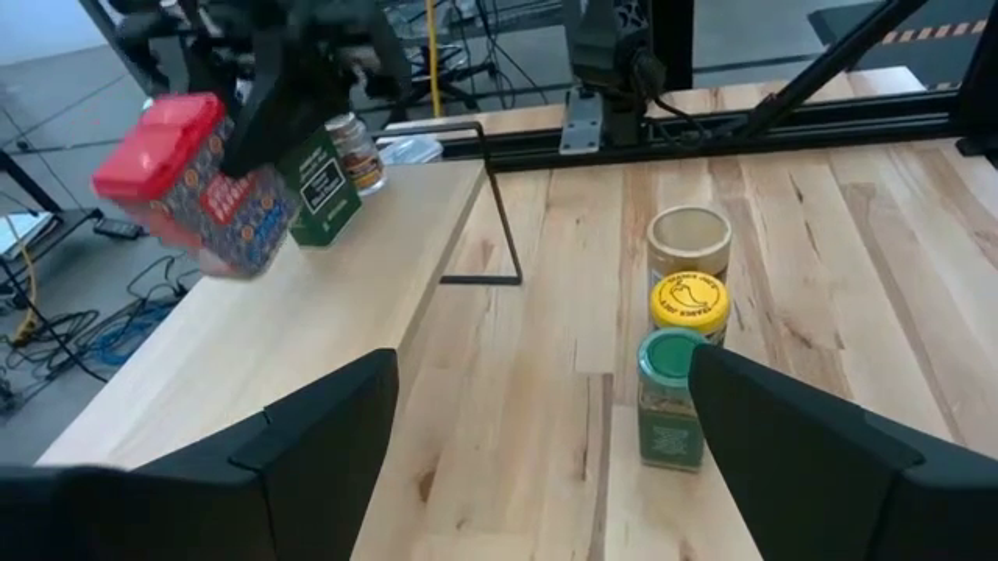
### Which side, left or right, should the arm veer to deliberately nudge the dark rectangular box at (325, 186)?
Left

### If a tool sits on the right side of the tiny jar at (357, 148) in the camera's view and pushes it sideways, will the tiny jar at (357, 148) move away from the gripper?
Yes

